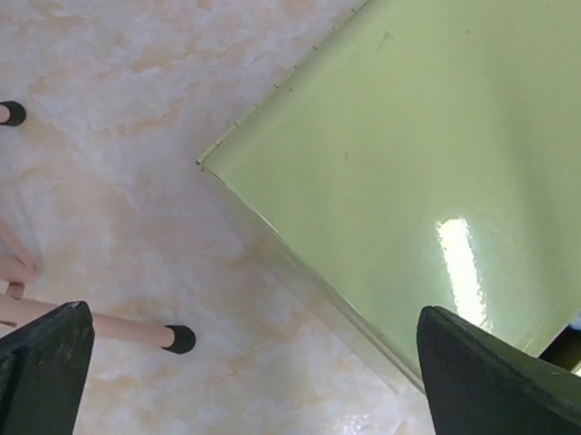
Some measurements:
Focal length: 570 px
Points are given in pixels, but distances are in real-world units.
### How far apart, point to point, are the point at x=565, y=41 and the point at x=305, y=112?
0.108 meters

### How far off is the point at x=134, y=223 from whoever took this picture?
0.426 meters

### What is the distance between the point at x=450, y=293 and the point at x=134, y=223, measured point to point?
0.274 meters

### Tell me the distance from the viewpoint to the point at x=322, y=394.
0.391 meters

